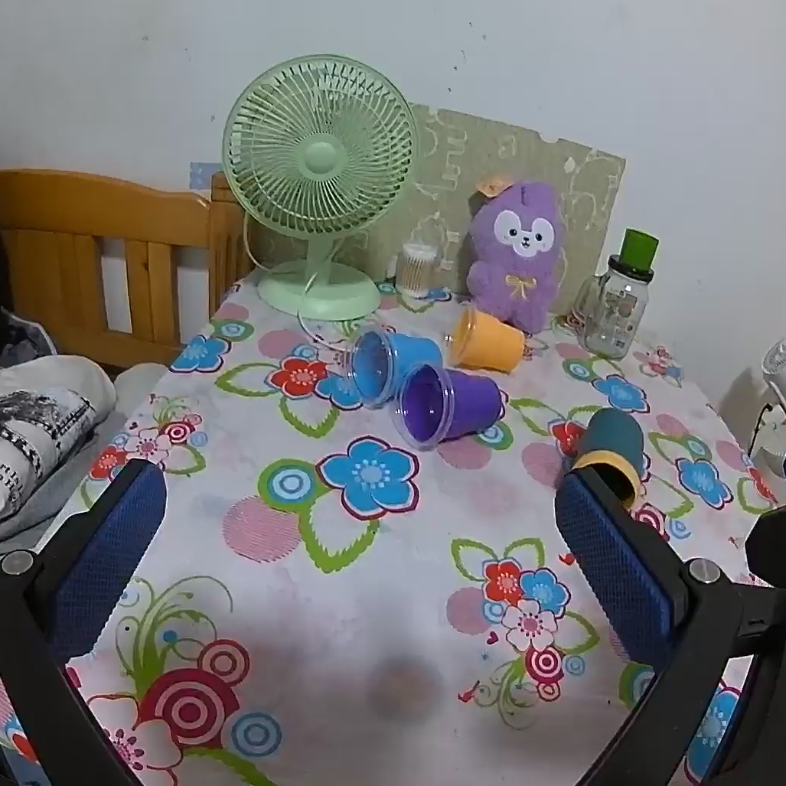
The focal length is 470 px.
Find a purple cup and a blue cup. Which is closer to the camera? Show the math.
Purple cup: pixel (474, 403), depth: about 40.1 cm
Blue cup: pixel (380, 362), depth: about 47.0 cm
Comparison: 40.1 < 47.0
Closer to the camera: purple cup
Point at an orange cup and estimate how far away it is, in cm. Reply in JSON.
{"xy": [482, 341], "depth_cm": 52.2}
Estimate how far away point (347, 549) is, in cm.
30.8
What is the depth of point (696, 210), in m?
0.65
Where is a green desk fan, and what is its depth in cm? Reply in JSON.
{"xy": [321, 138], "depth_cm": 46.9}
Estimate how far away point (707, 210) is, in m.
0.65
